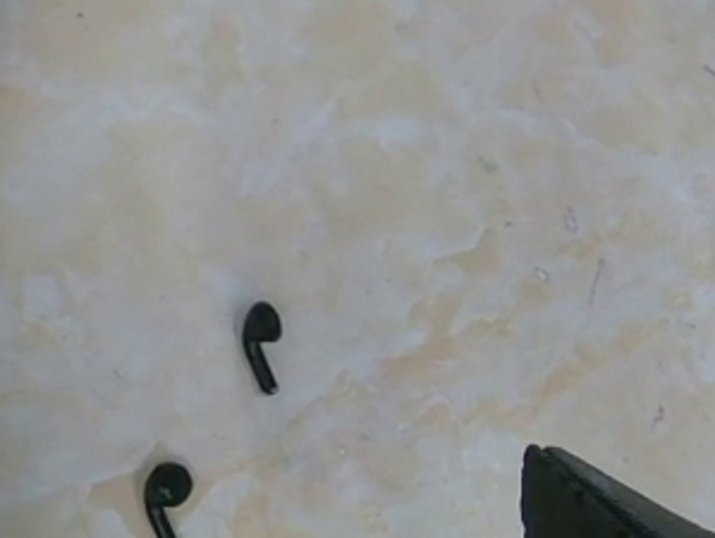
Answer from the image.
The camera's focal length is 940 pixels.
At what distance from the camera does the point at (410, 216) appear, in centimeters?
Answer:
About 35.9 centimeters.
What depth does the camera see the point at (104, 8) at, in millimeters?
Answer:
About 350 millimeters.
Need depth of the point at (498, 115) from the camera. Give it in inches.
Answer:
About 14.9 inches.
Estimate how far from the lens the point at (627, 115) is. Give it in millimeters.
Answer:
About 391 millimeters.
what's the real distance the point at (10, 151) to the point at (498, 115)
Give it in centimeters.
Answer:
About 18.5 centimeters.
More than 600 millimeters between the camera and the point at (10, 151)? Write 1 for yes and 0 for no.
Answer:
0
